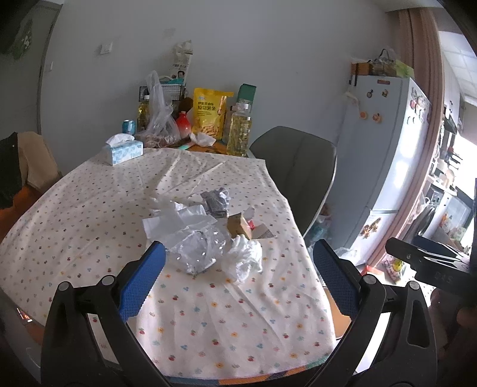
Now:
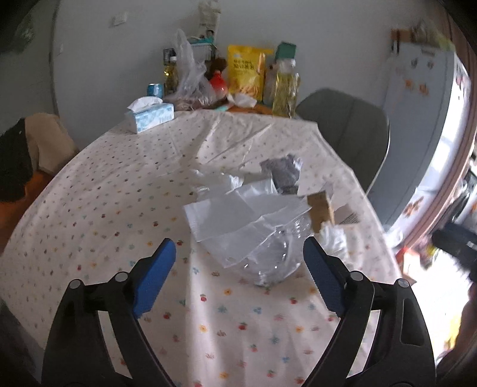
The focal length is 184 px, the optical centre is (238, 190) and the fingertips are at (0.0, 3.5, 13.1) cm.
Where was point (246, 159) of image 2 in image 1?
[194, 191]
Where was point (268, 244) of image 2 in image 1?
[194, 245]
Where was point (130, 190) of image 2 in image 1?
[107, 209]
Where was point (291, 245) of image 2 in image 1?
[209, 247]
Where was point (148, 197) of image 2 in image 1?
[119, 215]
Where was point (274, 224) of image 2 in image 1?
[193, 229]
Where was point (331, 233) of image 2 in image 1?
[242, 241]
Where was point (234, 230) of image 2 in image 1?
[170, 233]
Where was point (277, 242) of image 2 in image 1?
[200, 244]
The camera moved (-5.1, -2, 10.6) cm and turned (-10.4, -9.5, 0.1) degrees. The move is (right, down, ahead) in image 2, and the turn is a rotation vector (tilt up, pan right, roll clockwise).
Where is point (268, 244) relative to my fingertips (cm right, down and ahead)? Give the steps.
Same point in image 1: (194, 245)
Lens distortion: too large to triangulate
Estimated depth ≈ 17.8 cm
Right of the camera ≈ 3.0 cm
Down from the camera ≈ 5.5 cm
Offset = (right, down, depth) - fingertips = (3.0, 5.5, 17.8) - (0.0, 3.5, 13.1) = (3.0, 2.0, 4.7) cm
Would closing now pinch that exact spot? no
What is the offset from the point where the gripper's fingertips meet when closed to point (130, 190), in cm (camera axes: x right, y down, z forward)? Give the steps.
Same point in image 1: (107, 209)
Lens distortion: too large to triangulate
Estimated depth ≈ 26.2 cm
Right of the camera ≈ -17.6 cm
Down from the camera ≈ 0.0 cm
Offset = (right, down, depth) - fingertips = (-17.6, 0.0, 26.2) - (0.0, 3.5, 13.1) = (-17.6, -3.5, 13.1) cm
Would closing now pinch that exact spot? no
